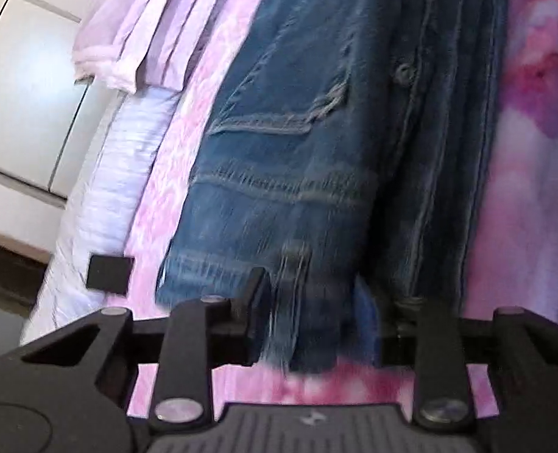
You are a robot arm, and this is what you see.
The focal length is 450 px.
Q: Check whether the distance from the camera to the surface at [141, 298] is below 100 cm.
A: Yep
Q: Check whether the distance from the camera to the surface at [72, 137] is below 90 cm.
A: Nope
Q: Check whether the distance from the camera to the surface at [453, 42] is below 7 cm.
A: Nope
